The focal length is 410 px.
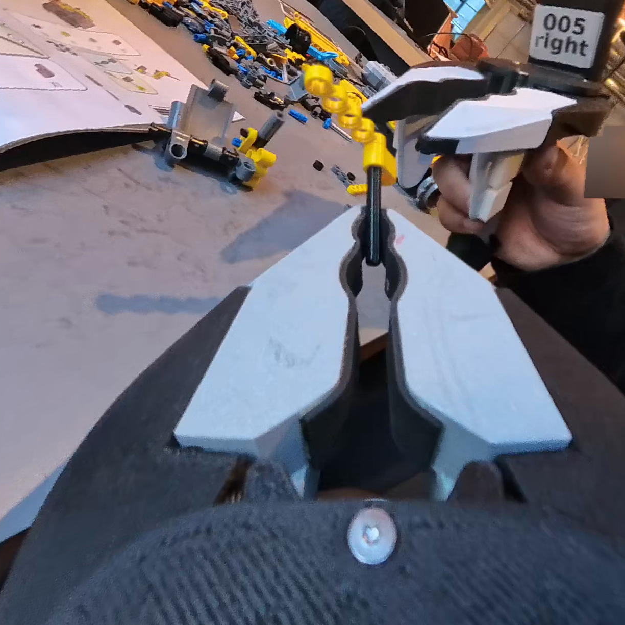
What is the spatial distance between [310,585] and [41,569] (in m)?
0.03

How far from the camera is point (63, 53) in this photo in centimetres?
18.5

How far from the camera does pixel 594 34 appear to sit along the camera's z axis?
0.598 feet

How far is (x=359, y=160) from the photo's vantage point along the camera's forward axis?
1.168 feet

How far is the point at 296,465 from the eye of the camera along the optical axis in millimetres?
77

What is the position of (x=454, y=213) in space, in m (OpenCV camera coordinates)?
(0.090, -0.063, 0.238)

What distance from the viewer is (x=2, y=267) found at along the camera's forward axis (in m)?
0.13

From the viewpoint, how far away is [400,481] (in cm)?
15.9

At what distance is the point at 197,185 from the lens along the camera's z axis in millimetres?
198

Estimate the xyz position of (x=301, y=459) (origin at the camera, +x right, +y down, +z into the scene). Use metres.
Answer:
(-0.001, 0.024, 0.077)

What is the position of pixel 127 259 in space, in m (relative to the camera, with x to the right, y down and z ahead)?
(-0.060, -0.021, 0.150)

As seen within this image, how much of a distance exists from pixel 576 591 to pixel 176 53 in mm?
332

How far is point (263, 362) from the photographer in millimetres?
82

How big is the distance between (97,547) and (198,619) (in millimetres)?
19

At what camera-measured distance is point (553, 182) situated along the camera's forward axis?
198 millimetres

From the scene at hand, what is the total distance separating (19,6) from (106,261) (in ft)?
0.51
